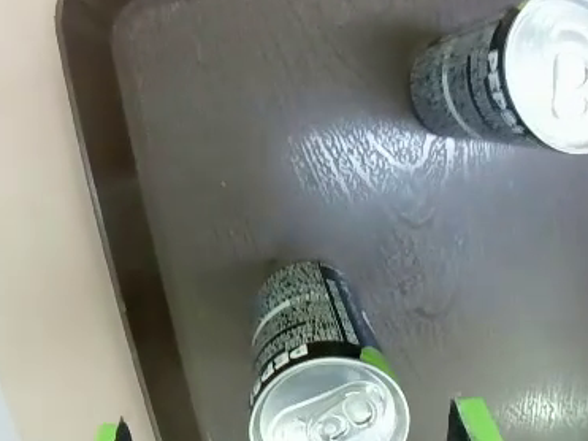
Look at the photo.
(1) Estimate the distance from the camera to the surface at (433, 375). Roughly is fine. Spell it out.
Solution: three hundred five millimetres
(2) Camera-to-surface at (517, 194) range? Roughly is fine. Spell it out.
Solution: two hundred ninety millimetres
(3) Verify: the surface at (587, 130) has smaller depth from the camera than the surface at (544, 214). Answer yes or no.
Solution: yes
(4) camera to the surface at (100, 38) distance pls
Roughly is fine. Spell it out.
Solution: two hundred fifty-two millimetres
(5) Where along the depth axis is the surface at (404, 386), counting from the camera? Roughly is fine. Spell it out.
Solution: three hundred five millimetres
(6) How far into the scene is the surface at (143, 359), counting from the camera? Roughly is fine. Spell it out.
Solution: two hundred sixty-five millimetres
(7) Estimate the distance that separates the surface at (404, 386) and the surface at (100, 38). Roughly is fine. Spell it out.
Solution: two hundred forty millimetres
(8) need distance the surface at (433, 375) to the surface at (544, 214)
Roughly is fine. Spell it out.
Solution: one hundred seven millimetres
